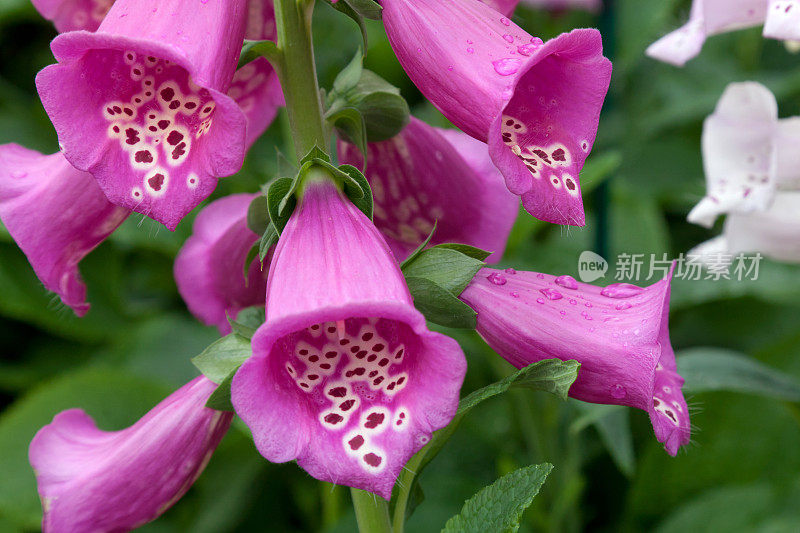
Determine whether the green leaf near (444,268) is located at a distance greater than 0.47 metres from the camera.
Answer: No.
